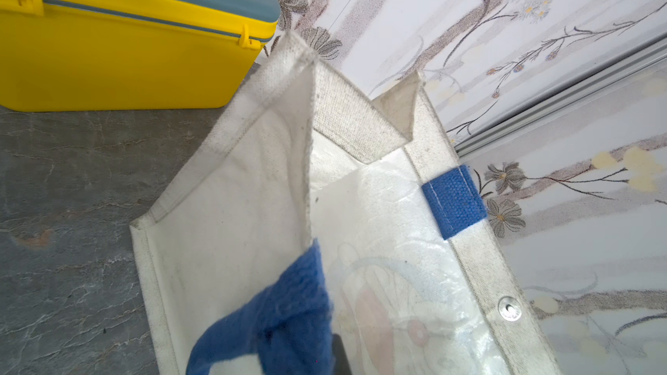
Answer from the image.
1. how wide is the blue strap at x=451, y=193, more than 2 cm? Return a boolean.
true
2. How far from the camera would you say the blue strap at x=451, y=193 is? In centimeters, please. Number only.
19.2
